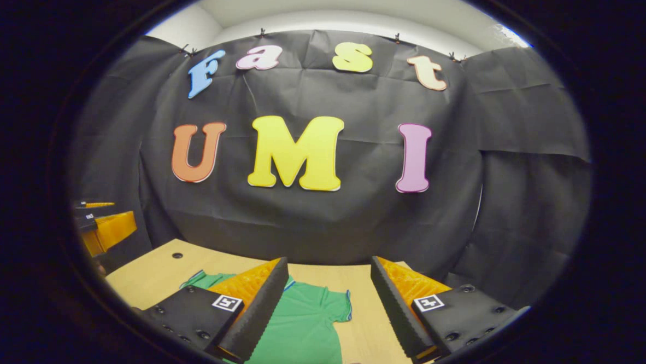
Prompt: What's the distance to point 395,58 from the camera position? Use metres. Leave out the unit.
Response: 0.665

Prompt: Range to point 317,151? Use metres. Leave out the unit.
Response: 0.635

Prompt: What's the depth to point 206,114? Use metres. Leave out the unit.
Response: 0.625

Prompt: how far between point 395,58 and point 449,111
Use metres. Leave out the unit.
Response: 0.449

Prompt: How long would a straight line from point 291,126 to point 192,193 be? Use metres. Leave out the unit.
Response: 0.546

Prompt: Give me the range from the camera to point 291,126. Use metres. Leave out the unit.
Response: 0.639

Prompt: How far from point 317,151 is point 206,114? Use metres. Leave out the unit.
Response: 0.577

Prompt: Tell me the distance from the viewpoint to point 192,193. Use metres. Leave out the unit.
Response: 0.616

